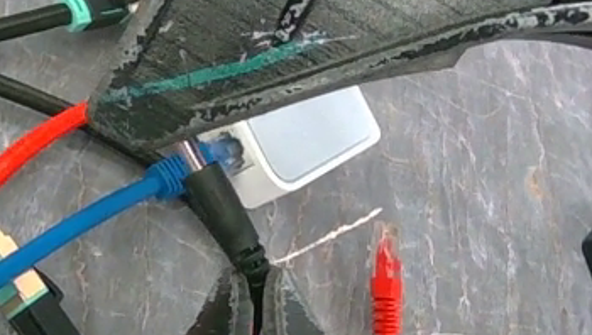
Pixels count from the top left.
does the camera sit more than 30 cm from the point at (579,12)
Answer yes or no.
no

does the camera sit more than 30 cm from the point at (9,325)
Answer yes or no.
no

does the camera sit more than 20 cm from the point at (357,268)
Answer yes or no.
yes

does the camera sit more than 9.2 cm from the point at (29,97)
Answer yes or no.
yes

does the camera sit more than 30 cm from the point at (27,159)
Answer yes or no.
no

does the camera sit more than 84 cm from the point at (516,210)
Answer yes or no.
no

Checking: how far is the point at (134,298) from my camera right now? In cm, please.
~22 cm

